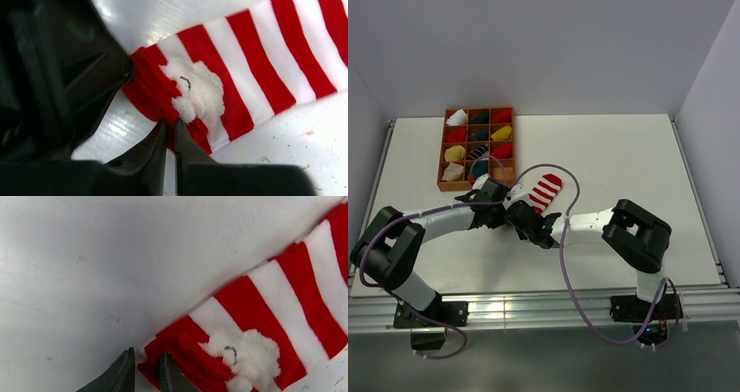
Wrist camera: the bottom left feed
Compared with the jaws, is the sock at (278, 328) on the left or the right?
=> Right.
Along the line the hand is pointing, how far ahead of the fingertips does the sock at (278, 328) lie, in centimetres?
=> 2.5 centimeters.
